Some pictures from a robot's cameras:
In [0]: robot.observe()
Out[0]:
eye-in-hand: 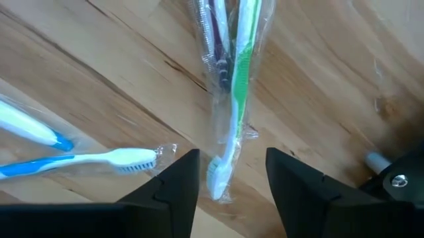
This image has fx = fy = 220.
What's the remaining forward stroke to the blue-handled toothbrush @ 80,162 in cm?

About 4 cm.

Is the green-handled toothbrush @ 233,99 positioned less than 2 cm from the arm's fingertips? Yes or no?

No.

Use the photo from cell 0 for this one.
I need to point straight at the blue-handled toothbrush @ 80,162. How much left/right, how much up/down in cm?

That's 11 cm left and 3 cm down.

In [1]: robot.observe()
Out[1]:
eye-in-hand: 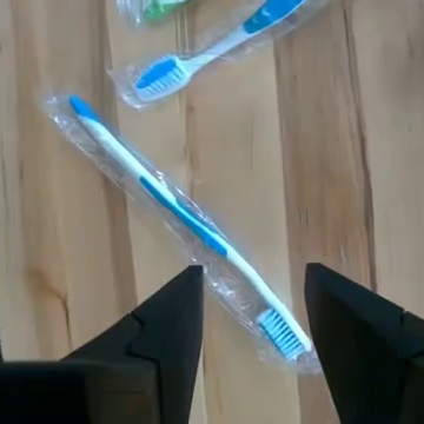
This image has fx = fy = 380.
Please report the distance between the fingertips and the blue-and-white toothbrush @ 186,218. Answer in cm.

9 cm away.

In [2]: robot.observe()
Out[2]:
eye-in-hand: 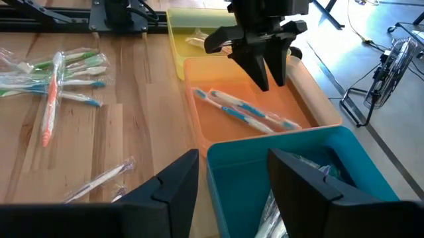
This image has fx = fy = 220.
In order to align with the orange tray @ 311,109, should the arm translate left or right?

Confirmed: right.

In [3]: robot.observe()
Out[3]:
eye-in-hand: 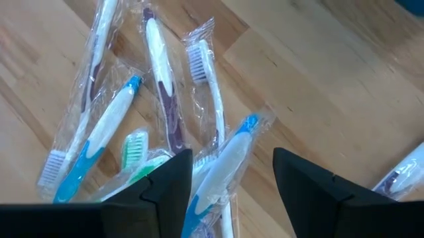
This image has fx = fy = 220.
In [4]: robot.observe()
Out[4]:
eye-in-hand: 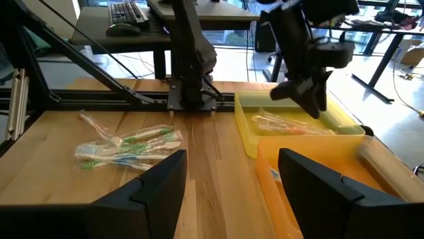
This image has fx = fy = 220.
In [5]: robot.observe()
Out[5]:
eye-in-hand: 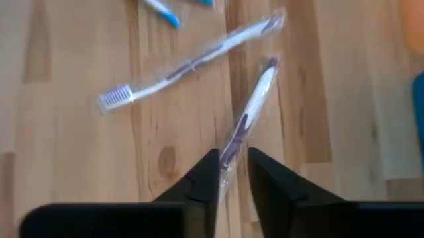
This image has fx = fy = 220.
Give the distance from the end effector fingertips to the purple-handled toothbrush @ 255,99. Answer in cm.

10 cm away.

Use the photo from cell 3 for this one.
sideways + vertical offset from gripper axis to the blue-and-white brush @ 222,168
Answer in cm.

Needs 1 cm left and 1 cm down to point at the blue-and-white brush @ 222,168.

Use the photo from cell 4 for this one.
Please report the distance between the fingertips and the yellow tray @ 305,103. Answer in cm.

Close to 32 cm.

